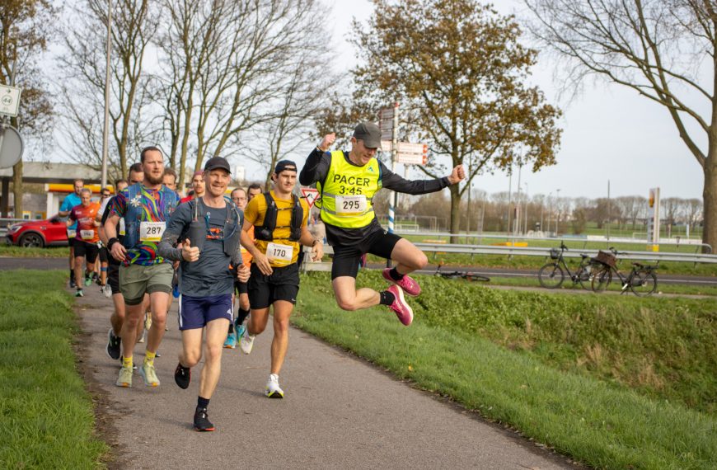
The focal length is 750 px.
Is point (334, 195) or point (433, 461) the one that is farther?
point (334, 195)

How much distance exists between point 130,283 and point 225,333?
4.84 feet

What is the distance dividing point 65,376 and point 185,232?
1929 millimetres

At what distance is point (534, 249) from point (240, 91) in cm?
1340

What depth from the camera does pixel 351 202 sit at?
6488mm

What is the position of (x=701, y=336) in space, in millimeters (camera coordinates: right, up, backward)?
(7672, -2256, -16812)

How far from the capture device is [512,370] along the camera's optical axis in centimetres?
888

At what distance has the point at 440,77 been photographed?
28.3 metres

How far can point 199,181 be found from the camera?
30.7 ft

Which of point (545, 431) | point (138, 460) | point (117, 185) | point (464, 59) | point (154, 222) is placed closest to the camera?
point (138, 460)

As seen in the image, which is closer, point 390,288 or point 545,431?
point 545,431

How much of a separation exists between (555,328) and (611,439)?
37.1 ft

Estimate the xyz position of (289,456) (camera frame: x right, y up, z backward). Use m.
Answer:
(-0.46, -1.48, -5.03)

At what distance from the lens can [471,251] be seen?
2841 centimetres

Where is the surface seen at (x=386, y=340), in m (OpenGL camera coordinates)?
(0.37, -1.40, -10.05)

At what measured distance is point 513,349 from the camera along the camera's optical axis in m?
15.1

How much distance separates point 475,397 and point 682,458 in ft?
6.26

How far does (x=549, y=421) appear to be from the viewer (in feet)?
20.3

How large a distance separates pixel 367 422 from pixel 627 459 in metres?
1.96

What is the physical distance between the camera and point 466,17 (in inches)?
1135

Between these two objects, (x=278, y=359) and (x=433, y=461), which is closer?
(x=433, y=461)

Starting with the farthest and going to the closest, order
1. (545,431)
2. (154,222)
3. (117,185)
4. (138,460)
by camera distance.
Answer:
(117,185) > (154,222) > (545,431) > (138,460)

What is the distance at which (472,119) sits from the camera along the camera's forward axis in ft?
94.6
